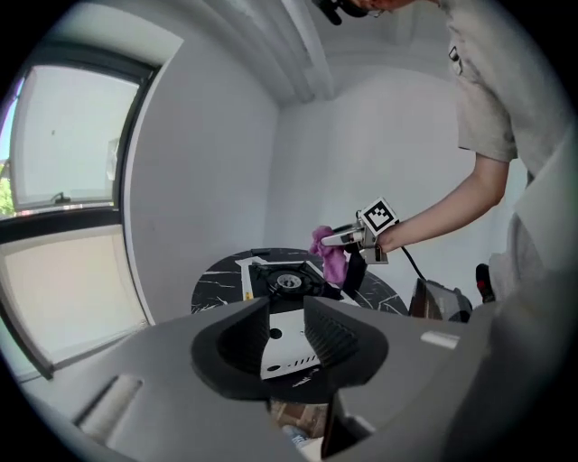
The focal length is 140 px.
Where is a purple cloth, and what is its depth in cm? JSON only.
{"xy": [334, 257], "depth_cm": 35.9}
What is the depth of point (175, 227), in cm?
54.9
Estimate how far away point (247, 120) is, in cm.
76.6
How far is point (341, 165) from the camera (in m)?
0.943
